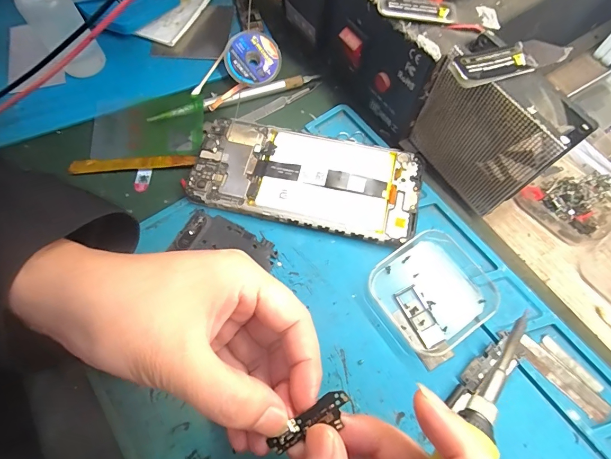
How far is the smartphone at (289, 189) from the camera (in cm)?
25.2
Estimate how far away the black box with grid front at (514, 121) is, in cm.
22.0
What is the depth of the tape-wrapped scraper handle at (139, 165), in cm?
26.6
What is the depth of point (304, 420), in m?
0.155
